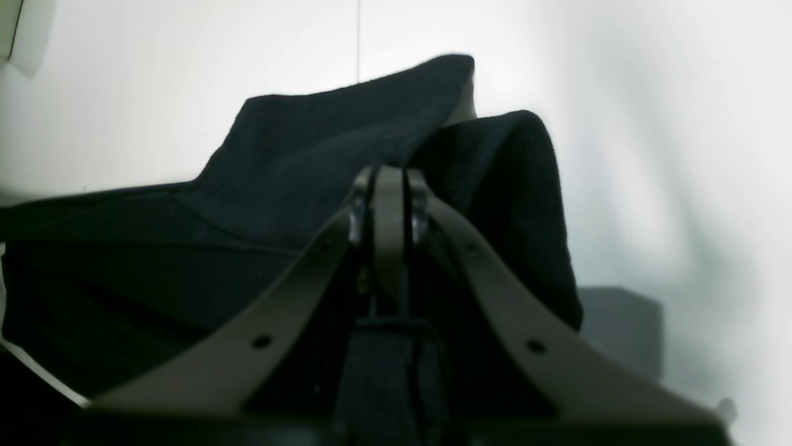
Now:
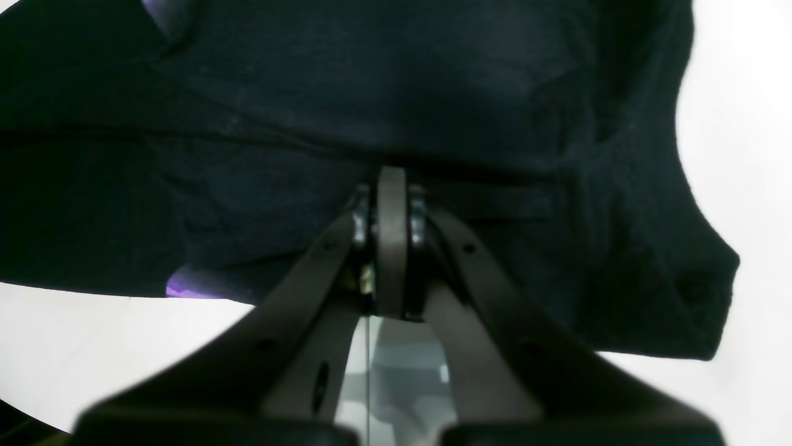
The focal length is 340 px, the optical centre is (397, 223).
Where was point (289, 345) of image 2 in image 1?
on the gripper
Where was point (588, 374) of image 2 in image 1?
on the gripper
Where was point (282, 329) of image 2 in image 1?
on the gripper
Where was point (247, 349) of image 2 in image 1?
on the gripper
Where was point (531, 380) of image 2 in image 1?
on the gripper
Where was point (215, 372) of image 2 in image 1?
on the gripper
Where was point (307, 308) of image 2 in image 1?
on the gripper
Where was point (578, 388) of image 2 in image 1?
on the gripper
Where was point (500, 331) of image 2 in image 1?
on the gripper
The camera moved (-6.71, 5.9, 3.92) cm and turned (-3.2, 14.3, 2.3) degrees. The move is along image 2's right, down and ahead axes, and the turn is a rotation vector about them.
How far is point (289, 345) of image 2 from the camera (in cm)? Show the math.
Same point in image 1: it moves with the camera, so can't triangulate
Estimated depth ≈ 5.7 cm
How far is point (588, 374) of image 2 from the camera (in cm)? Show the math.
Same point in image 1: it moves with the camera, so can't triangulate
Estimated depth ≈ 5.2 cm
